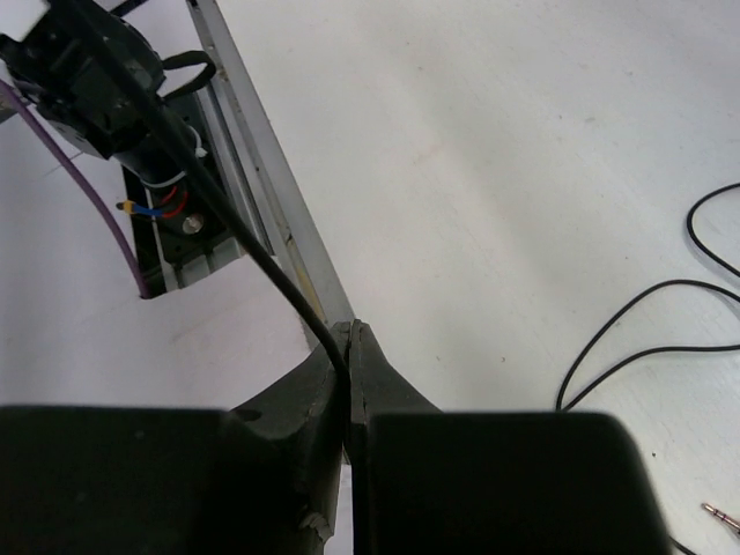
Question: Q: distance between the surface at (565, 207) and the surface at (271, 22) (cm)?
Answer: It's about 36.3 centimeters.

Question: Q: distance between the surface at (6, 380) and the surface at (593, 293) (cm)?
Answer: It's about 46.8 centimeters.

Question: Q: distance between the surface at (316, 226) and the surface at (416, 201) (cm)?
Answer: It's about 7.8 centimeters.

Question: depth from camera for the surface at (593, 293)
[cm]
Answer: Looks like 26.2 centimeters.

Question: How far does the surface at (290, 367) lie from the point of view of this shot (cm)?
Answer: Approximately 30.4 centimeters.

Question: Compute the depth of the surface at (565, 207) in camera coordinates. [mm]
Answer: I'd estimate 287 millimeters.

